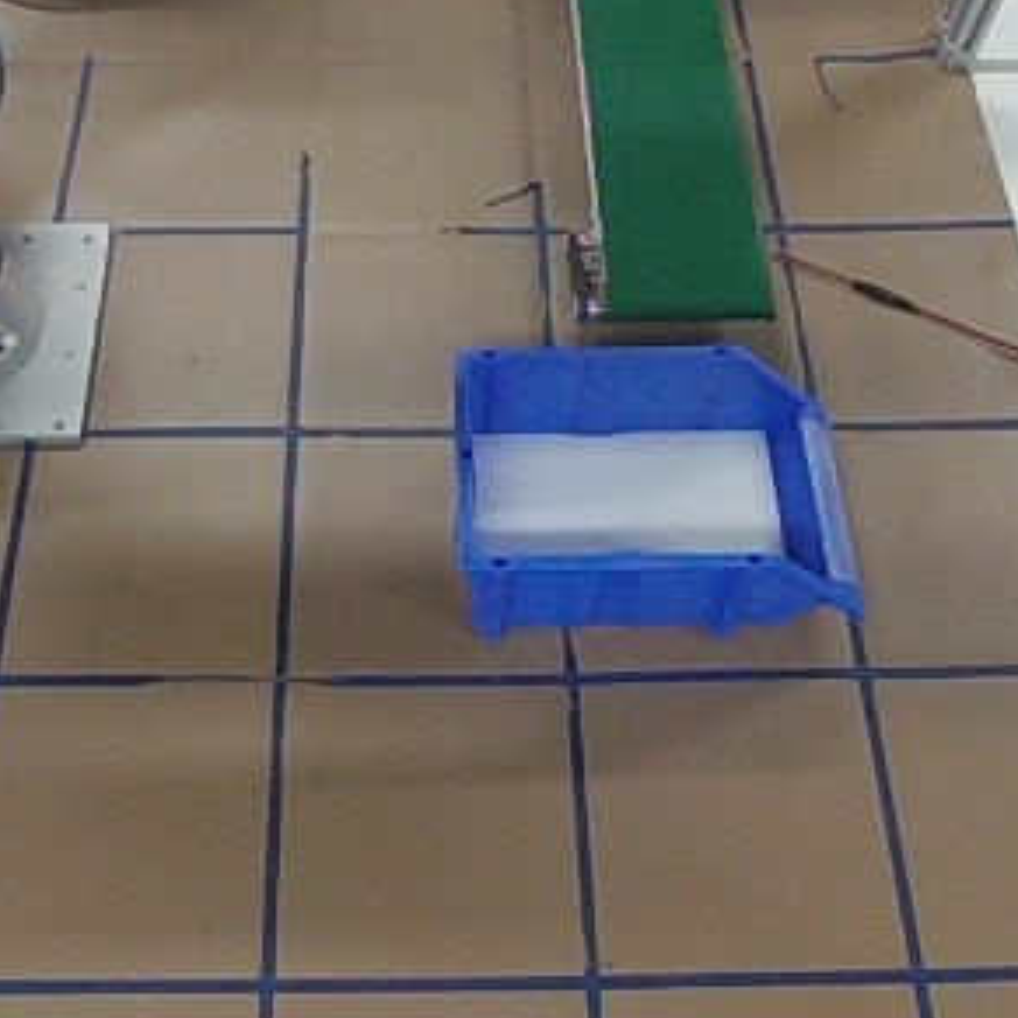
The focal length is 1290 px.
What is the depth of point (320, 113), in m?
1.38
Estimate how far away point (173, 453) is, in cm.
117.9
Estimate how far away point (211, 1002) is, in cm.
94.2
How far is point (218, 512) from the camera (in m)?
1.14
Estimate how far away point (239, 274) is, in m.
1.27
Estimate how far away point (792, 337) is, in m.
1.23
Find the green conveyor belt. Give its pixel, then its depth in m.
(662, 110), 1.288 m
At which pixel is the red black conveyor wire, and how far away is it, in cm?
(883, 295), 125.2 cm
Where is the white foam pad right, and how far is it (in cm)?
(645, 488), 111.3 cm
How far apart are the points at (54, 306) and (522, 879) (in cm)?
68.4
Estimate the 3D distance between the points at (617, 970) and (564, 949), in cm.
4.0
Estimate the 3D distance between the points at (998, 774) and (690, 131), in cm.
65.7
